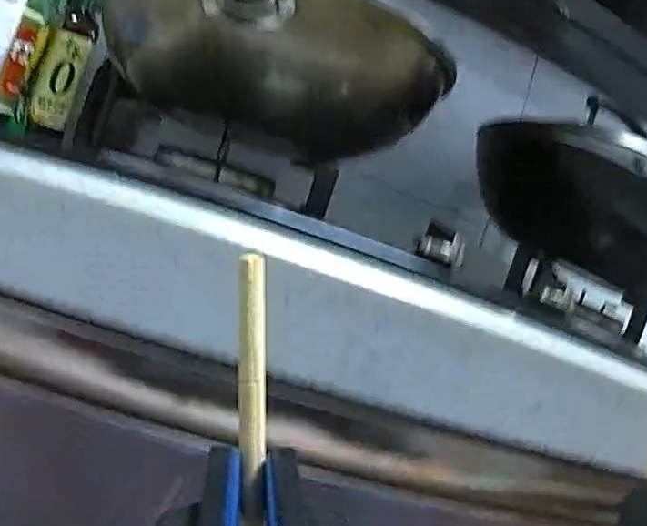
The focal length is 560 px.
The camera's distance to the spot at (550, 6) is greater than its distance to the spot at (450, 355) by 50 centimeters.
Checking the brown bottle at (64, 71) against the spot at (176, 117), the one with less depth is the spot at (176, 117).
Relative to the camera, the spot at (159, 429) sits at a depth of 20 centimeters.
